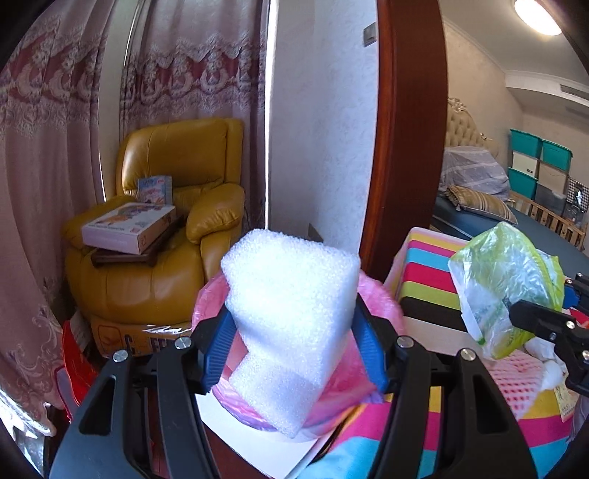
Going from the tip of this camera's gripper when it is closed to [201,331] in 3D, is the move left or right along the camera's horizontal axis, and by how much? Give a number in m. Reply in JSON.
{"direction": "left", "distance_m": 0.038}

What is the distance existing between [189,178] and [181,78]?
81.2 cm

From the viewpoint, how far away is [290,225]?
1583 mm

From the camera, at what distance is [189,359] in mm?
68

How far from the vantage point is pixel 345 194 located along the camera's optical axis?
92.7 centimetres

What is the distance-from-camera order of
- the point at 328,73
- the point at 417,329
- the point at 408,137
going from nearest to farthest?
the point at 417,329, the point at 408,137, the point at 328,73

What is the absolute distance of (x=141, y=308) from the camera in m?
0.674

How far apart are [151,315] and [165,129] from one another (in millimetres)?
1050

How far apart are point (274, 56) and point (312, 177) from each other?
0.837m

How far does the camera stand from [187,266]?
73.6 centimetres

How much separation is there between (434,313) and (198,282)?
2.328 feet

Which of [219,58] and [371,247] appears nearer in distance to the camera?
[371,247]

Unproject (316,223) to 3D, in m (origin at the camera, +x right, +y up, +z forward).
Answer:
(0.132, 0.113, 1.358)

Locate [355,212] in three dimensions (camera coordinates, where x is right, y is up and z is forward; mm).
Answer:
(235, 115, 851)

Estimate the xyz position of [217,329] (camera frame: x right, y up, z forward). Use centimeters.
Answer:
(-3.2, -3.6, 8.5)

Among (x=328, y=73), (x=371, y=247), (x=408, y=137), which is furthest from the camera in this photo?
(x=328, y=73)

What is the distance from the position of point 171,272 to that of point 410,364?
2.642ft

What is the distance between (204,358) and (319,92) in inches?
53.25

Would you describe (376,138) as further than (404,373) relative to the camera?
Yes

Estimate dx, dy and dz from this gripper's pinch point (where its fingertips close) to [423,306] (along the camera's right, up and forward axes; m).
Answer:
(0.192, -0.061, 0.158)

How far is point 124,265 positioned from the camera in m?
0.671

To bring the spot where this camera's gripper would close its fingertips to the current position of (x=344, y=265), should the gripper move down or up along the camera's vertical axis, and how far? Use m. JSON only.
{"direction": "up", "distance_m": 0.026}

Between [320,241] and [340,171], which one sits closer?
[340,171]

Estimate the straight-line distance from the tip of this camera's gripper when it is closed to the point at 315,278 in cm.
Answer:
5.3

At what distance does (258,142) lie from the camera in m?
1.444

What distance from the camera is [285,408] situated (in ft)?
0.317

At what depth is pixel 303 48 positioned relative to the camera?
103.7 cm
